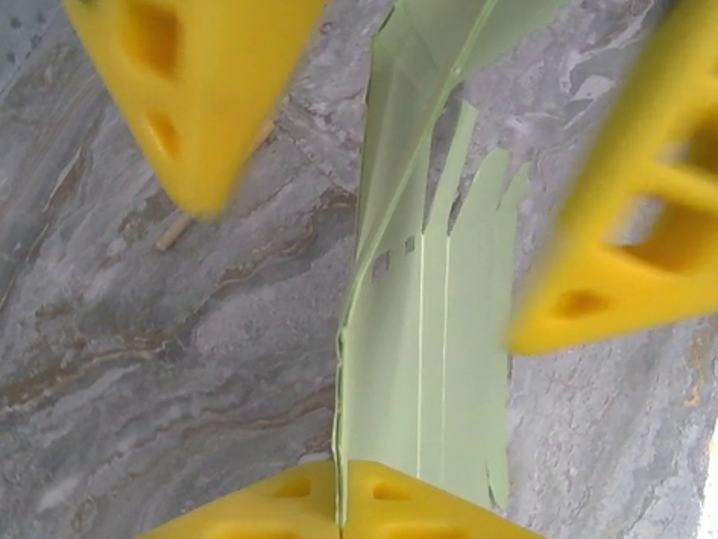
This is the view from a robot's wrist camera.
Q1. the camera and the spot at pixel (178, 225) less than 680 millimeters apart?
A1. Yes

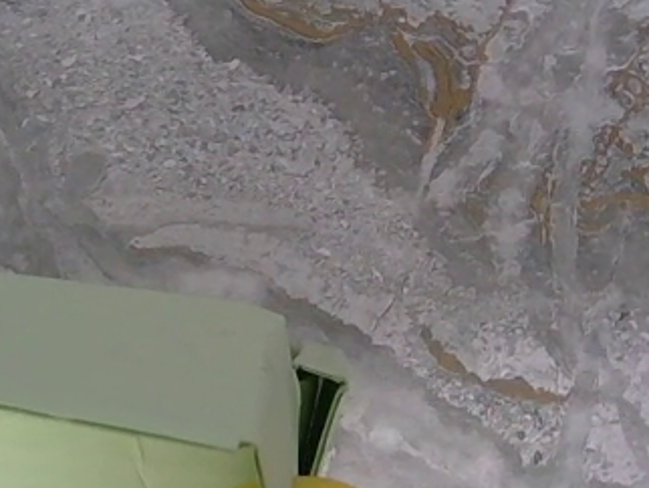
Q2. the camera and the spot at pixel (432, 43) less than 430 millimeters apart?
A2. Yes

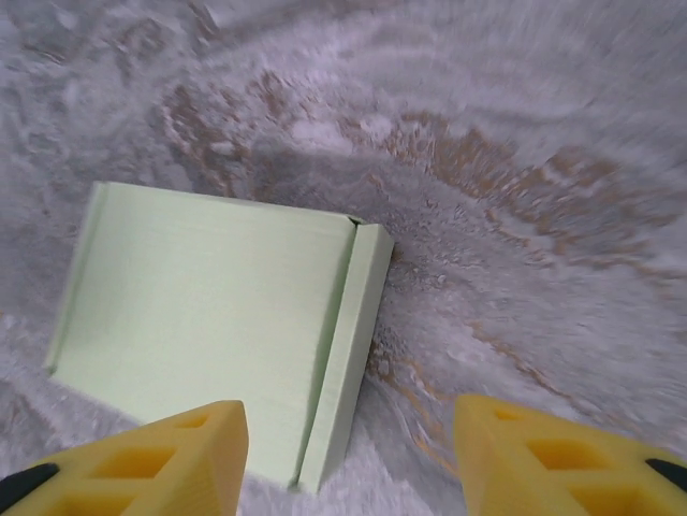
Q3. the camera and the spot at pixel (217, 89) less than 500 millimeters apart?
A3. Yes

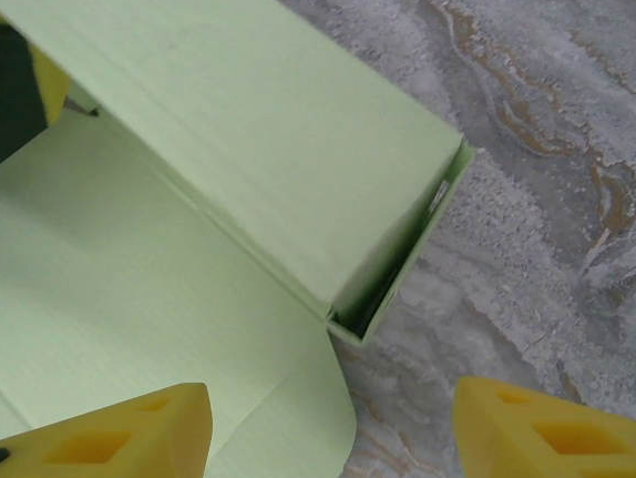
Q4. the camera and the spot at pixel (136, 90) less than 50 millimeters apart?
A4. No

